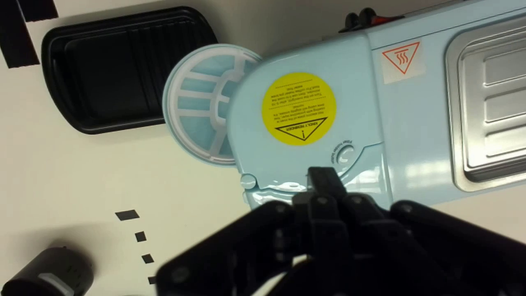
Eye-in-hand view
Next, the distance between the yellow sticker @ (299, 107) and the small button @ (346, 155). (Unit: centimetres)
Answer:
6.2 cm.
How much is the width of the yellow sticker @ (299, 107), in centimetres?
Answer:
6.5 cm.
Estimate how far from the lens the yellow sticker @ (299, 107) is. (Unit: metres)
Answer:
0.264 m.
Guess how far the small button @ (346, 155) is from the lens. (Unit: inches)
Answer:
10.9 in.
